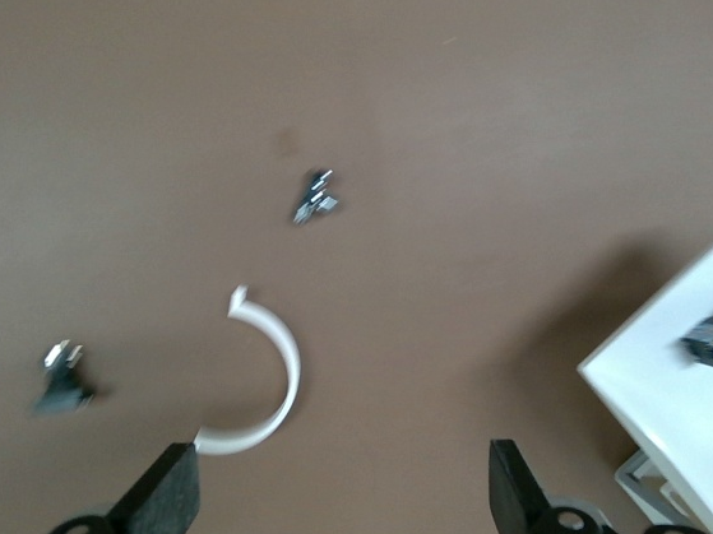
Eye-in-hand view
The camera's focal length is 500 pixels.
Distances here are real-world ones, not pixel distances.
Operator: How far is the point at (202,487) located from the point at (328,298)?
Robot: 10.1 inches
Operator: If I'm looking through this camera, how far away is the point at (328,298)?
Robot: 22.0 inches
Operator: Please tell me the depth of the point at (401,137) as seen from the camera.
Robot: 21.6 inches
